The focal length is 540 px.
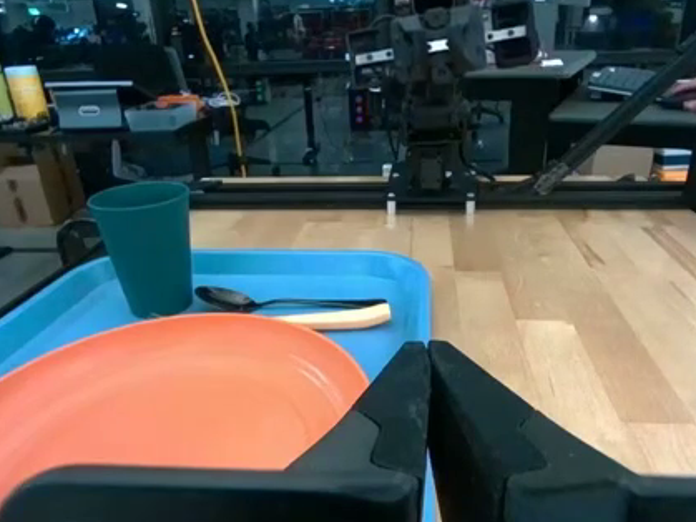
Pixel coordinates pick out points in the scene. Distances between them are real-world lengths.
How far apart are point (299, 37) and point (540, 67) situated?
2786 millimetres

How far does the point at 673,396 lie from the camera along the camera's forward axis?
0.364 m

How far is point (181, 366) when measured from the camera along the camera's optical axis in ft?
1.337

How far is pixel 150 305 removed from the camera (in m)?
0.497

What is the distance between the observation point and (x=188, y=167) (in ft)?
6.964

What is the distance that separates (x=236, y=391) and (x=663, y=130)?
1043 mm

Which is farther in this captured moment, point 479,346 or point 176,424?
point 479,346

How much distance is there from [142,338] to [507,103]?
0.981m

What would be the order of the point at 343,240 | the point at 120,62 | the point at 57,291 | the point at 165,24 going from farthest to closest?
the point at 165,24 > the point at 120,62 > the point at 343,240 > the point at 57,291

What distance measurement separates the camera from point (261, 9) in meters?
3.627

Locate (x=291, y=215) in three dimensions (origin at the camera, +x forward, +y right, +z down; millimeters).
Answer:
(755, -78, -63)

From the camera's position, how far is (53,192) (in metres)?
2.957

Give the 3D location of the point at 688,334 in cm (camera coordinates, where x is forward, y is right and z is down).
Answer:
(43.6, 28.7, 6.2)

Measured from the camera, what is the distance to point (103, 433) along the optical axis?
1.135 ft

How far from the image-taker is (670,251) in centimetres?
59.8

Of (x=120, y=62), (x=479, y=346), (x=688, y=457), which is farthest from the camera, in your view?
(x=120, y=62)

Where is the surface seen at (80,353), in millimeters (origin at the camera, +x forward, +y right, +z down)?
(391, -191, 66)

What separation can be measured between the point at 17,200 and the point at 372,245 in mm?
2902

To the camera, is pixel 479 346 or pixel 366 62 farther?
pixel 366 62

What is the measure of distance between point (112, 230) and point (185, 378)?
150 mm

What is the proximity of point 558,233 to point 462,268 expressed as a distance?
0.566ft

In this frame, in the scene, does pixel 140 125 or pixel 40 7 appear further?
pixel 40 7

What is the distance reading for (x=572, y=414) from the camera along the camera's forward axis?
13.87 inches
